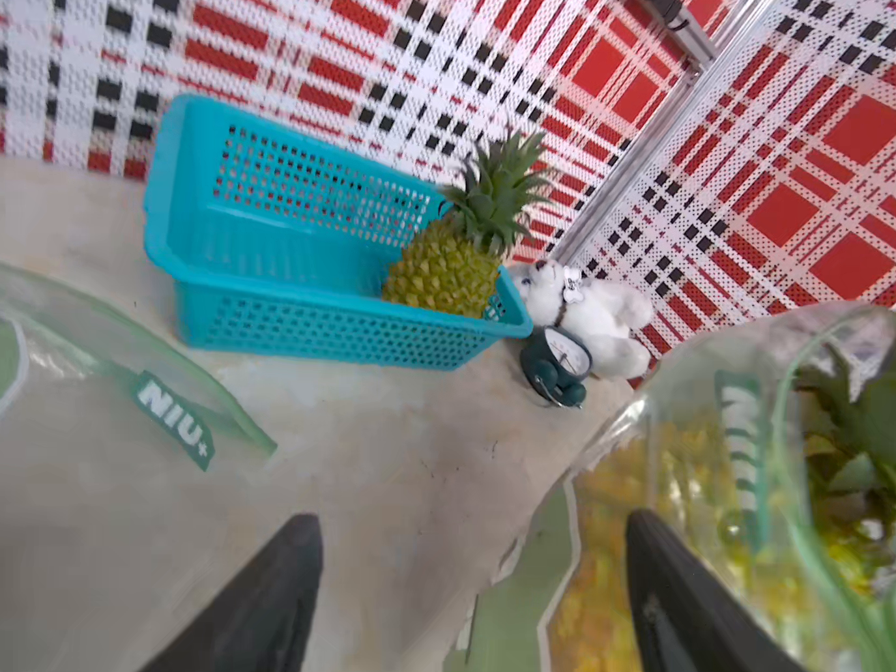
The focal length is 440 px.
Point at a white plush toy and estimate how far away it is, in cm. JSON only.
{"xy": [592, 308], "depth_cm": 63.8}
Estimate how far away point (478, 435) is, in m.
0.474
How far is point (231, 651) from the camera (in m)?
0.063
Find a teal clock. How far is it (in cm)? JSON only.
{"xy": [557, 360], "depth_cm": 58.9}
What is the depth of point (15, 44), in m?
0.383
